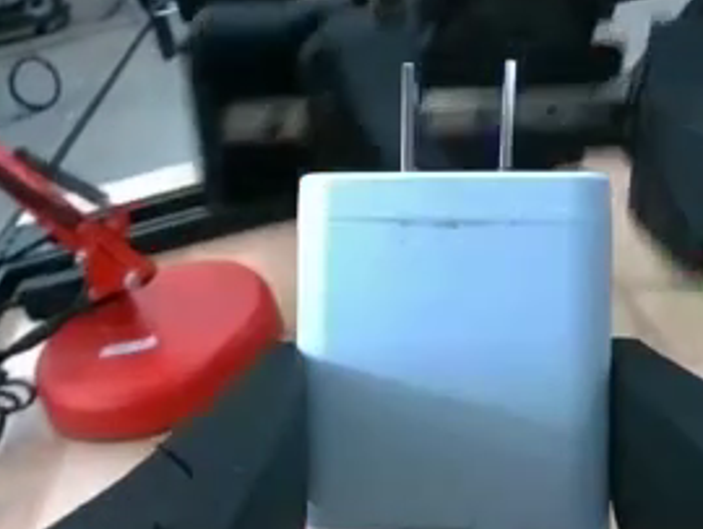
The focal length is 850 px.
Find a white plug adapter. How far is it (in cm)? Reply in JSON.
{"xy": [456, 355], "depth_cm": 9.7}
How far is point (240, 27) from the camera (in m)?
0.228
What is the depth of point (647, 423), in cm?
9.0
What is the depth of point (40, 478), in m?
0.442
